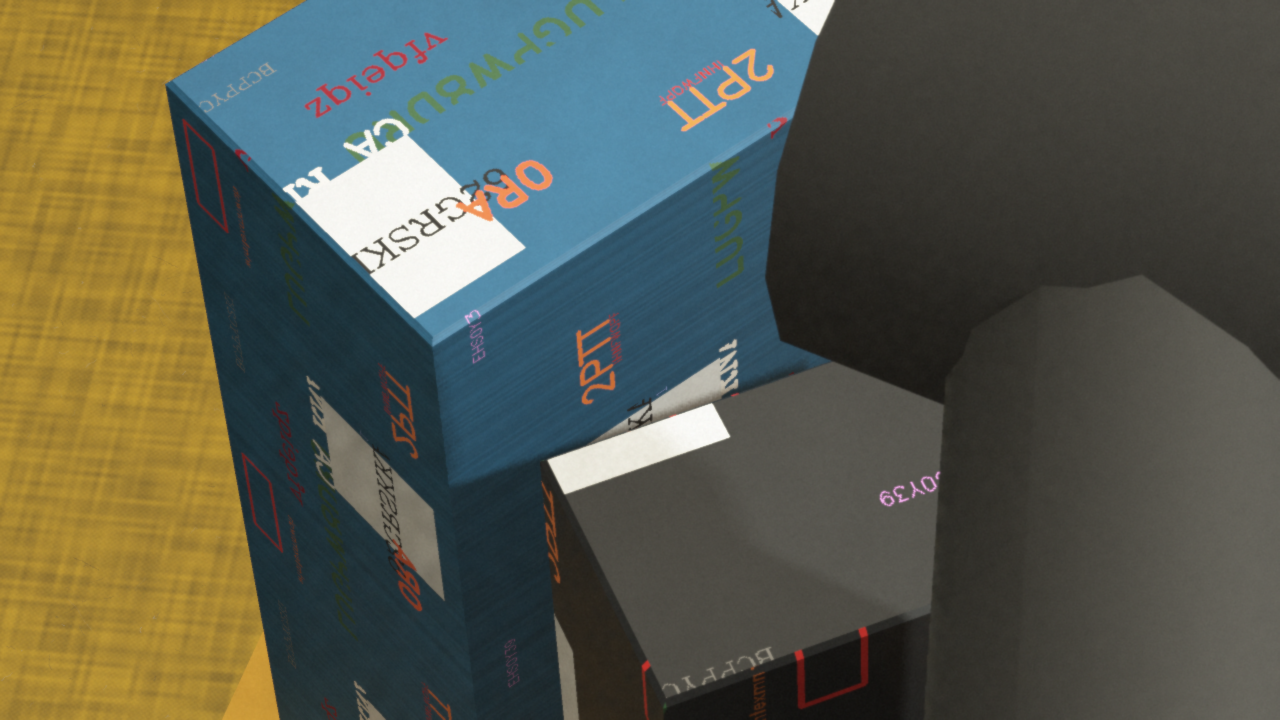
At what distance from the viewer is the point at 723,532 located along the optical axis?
1.889 feet

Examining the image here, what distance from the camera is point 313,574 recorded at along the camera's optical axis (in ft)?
2.30

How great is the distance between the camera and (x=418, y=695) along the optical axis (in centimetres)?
68.9

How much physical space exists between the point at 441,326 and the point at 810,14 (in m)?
0.07

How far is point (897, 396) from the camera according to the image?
1.930ft

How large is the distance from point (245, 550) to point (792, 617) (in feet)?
3.92

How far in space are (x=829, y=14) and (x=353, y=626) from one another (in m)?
0.28

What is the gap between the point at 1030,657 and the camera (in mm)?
411

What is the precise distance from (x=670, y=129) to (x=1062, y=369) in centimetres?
21.1

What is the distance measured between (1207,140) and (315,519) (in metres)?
0.29

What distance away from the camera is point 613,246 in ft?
2.03

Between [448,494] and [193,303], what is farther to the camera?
[193,303]

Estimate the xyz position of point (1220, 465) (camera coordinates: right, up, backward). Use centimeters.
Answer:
(5.2, -1.0, -41.3)

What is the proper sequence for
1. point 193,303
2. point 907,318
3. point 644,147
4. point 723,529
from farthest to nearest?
point 193,303 → point 644,147 → point 723,529 → point 907,318

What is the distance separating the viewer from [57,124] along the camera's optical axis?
1891 millimetres

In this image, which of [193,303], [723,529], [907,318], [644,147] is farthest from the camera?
[193,303]

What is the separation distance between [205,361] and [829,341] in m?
1.38

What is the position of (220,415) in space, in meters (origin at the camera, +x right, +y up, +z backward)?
(-0.164, -0.022, -1.791)

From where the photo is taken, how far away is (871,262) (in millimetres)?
433

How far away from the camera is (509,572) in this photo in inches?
25.69

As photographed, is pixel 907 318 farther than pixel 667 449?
No

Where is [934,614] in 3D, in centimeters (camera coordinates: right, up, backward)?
(2.8, -2.4, -43.0)

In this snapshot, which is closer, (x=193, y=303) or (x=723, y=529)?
(x=723, y=529)
